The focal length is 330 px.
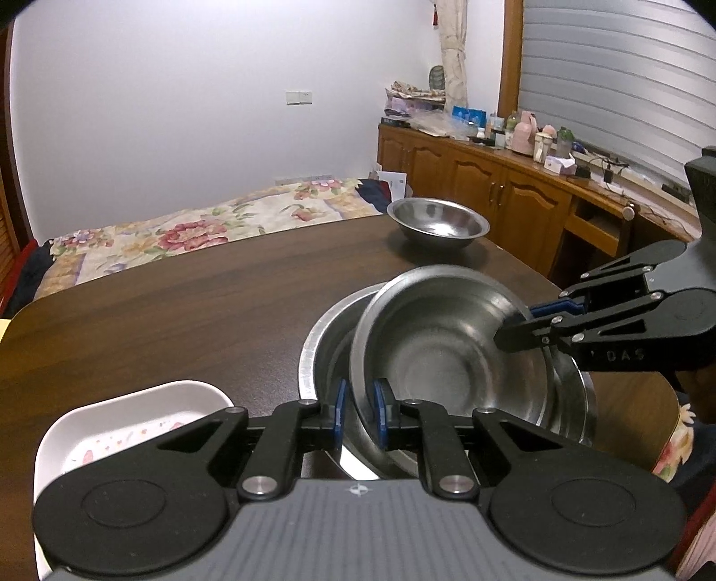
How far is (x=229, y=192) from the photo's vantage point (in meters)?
1.955

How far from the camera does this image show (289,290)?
1.083ft

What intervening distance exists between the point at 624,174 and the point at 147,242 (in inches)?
80.05

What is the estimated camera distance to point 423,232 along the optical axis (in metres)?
0.374

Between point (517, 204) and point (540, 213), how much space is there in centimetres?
13.4

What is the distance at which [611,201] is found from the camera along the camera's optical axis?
958mm

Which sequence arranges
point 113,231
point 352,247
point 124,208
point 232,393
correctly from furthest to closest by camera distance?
1. point 124,208
2. point 113,231
3. point 352,247
4. point 232,393

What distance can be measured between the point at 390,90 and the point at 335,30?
23.32 inches

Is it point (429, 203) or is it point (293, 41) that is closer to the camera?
point (429, 203)

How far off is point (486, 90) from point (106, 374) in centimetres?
226.1

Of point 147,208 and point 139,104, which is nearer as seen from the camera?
point 139,104

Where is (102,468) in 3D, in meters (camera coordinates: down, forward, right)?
(0.036, 0.053, -0.059)

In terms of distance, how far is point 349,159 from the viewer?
86.86 inches

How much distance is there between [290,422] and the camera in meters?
0.091

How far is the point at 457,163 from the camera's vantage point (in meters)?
1.584

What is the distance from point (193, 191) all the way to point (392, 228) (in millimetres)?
1874

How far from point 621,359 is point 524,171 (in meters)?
1.404

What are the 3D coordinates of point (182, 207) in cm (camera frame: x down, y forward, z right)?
(-67.7, 184.9, -115.6)

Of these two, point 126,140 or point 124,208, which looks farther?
point 124,208

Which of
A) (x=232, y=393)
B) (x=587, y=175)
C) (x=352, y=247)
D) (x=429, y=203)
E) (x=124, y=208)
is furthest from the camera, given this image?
(x=124, y=208)

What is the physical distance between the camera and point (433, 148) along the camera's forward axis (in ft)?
5.657

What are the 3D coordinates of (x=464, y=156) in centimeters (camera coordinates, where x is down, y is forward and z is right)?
(-79.9, 152.9, 52.0)

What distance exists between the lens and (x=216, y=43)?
1.337 meters
